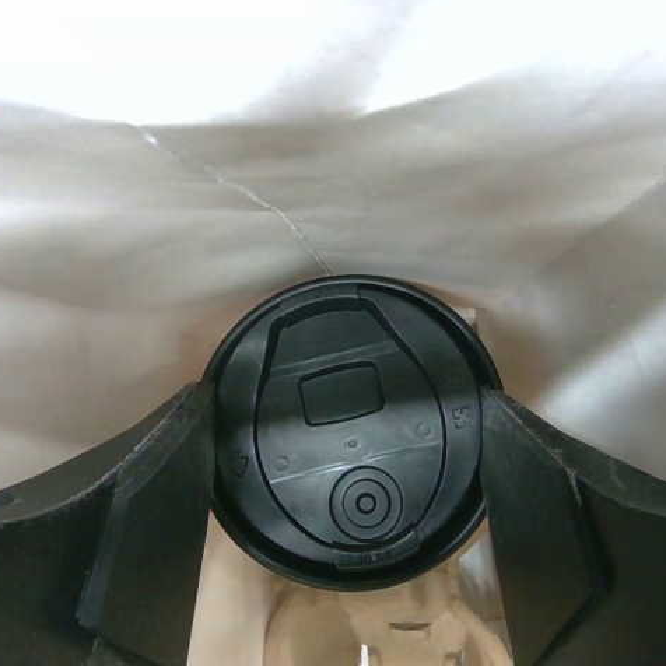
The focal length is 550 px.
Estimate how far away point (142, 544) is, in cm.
8.8
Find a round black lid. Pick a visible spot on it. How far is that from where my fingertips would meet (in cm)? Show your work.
Where the fingertips would meet: pixel (349, 400), depth: about 14.9 cm
Round black lid: pixel (350, 428), depth: about 14.1 cm
Ahead = object depth - fingertip depth = 14.1 - 14.9 = -0.8 cm
Right of the fingertips: about 0.0 cm
Down from the fingertips: about 0.6 cm
Straight-line distance = sqrt(ahead^2 + right^2 + down^2) = sqrt((-0.8)^2 + 0.0^2 + 0.6^2) = 1.0 cm
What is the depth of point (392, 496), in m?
0.139
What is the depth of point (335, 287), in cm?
14.8
